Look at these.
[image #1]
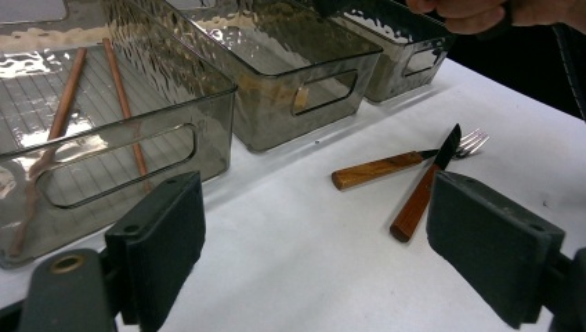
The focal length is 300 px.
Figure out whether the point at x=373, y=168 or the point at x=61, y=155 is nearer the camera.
point at x=61, y=155
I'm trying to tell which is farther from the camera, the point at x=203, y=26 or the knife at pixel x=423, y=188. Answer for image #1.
point at x=203, y=26
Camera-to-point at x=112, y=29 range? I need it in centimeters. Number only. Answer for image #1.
34
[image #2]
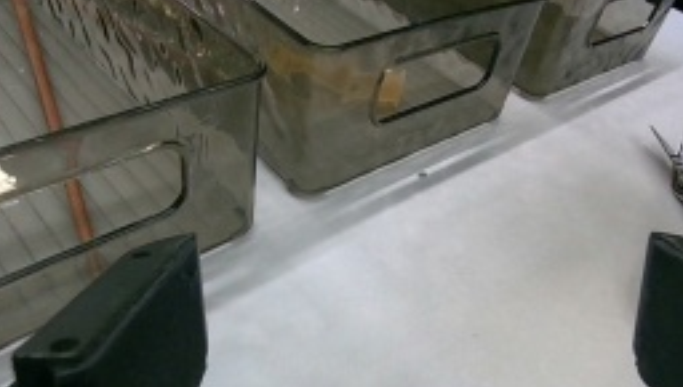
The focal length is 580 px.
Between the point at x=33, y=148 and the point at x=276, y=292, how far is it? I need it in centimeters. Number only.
10
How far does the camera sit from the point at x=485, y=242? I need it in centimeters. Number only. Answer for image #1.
8
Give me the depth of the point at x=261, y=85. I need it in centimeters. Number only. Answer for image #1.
22
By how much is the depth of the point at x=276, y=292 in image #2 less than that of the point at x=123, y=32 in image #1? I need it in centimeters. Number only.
9
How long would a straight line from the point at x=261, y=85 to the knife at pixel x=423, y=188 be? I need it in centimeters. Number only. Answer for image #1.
16
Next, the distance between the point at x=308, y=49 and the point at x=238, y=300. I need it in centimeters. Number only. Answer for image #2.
10
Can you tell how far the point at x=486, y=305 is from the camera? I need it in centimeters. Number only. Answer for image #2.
23
